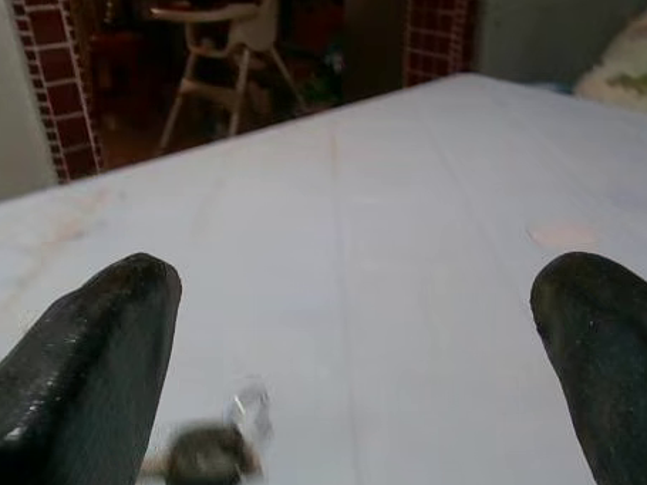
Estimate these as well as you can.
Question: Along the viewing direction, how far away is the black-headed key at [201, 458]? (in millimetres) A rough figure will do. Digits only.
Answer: 247

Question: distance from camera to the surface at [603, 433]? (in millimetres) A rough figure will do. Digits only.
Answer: 80

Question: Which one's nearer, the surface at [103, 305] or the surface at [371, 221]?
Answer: surface at [103, 305]

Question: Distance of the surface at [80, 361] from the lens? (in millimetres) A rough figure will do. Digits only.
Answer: 64

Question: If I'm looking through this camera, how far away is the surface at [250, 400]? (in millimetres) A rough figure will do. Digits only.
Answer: 283

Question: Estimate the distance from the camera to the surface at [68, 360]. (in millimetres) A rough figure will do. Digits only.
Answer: 64

